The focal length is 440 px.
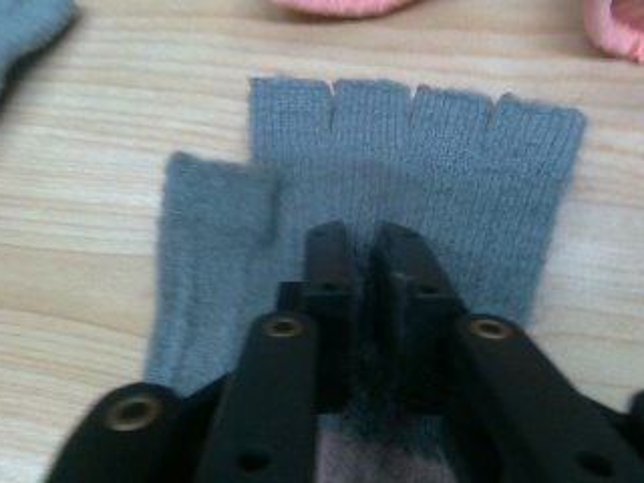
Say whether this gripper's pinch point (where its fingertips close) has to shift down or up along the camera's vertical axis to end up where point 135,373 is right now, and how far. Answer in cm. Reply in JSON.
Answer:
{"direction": "down", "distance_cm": 2.9}

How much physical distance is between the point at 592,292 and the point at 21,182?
0.592 ft

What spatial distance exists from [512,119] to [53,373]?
139 mm

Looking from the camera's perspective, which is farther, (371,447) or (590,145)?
(590,145)

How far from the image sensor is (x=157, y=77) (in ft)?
0.52

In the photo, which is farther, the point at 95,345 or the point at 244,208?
the point at 95,345

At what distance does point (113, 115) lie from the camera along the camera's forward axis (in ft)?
0.51

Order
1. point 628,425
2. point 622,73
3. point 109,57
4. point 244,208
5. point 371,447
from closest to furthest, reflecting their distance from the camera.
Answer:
point 628,425, point 371,447, point 244,208, point 622,73, point 109,57

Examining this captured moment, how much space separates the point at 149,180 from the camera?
0.467ft

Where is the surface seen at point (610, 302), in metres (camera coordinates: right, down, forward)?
(0.077, 0.016, 0.117)

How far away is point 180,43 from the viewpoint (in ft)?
0.54

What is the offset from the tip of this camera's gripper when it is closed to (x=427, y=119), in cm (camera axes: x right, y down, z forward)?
(2.0, -3.8, 0.3)

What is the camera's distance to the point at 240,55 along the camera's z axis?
160mm

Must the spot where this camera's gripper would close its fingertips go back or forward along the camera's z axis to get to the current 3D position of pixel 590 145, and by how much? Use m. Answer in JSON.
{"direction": "forward", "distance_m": 0.022}

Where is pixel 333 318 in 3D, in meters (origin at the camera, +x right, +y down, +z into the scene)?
(0.002, 0.013, 0.071)

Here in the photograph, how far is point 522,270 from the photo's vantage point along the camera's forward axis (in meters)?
0.10

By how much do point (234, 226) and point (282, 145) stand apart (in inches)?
1.13

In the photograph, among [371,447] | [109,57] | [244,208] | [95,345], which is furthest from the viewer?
[109,57]

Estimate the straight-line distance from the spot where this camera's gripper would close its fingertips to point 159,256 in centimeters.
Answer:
5.4

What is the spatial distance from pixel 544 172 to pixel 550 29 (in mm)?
84

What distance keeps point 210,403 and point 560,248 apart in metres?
0.11

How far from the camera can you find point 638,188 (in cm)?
12.8

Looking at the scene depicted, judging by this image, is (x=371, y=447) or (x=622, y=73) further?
(x=622, y=73)

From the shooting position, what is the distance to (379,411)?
0.08 m

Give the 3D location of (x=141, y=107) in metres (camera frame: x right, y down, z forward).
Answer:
(-0.064, -0.048, 0.154)

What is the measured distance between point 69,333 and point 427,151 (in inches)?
4.38

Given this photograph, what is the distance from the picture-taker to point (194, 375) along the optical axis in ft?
0.31
